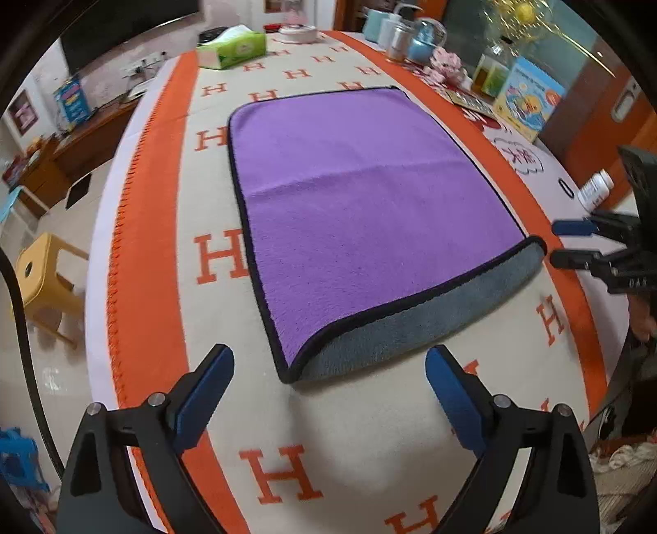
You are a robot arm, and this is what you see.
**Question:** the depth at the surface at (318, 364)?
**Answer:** 142 millimeters

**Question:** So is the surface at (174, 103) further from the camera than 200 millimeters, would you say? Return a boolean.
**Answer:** true

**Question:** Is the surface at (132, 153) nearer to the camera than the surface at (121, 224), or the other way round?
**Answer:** the surface at (121, 224)

